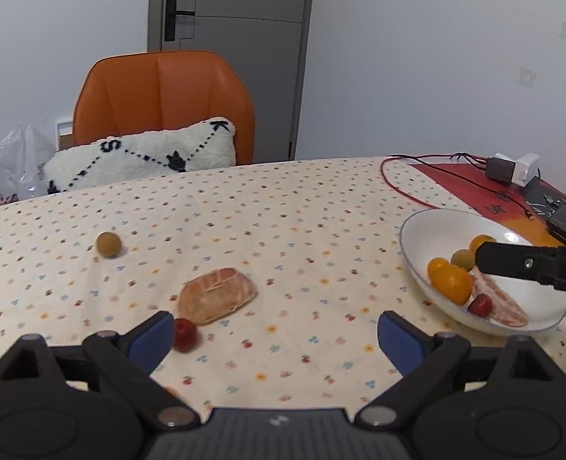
From the viewpoint of this photo, the strawberry at x=185, y=334 is 236 millimetres away.
Of the green-brown round fruit at x=109, y=243 and the white plate at x=426, y=225, the camera is closer to the green-brown round fruit.
Between the orange chair at x=164, y=104 and the white cushion at x=138, y=158, the object deeper in the scene is the orange chair.
Between the spot at pixel x=3, y=159 and the charger at x=508, y=169, the one more in the foreground is the charger at x=508, y=169.
Of the pair the spot at pixel x=434, y=192 and the spot at pixel x=353, y=213, the one farther out is the spot at pixel x=434, y=192.
Judging by eye, the spot at pixel x=363, y=453 is 48 millimetres from the camera.
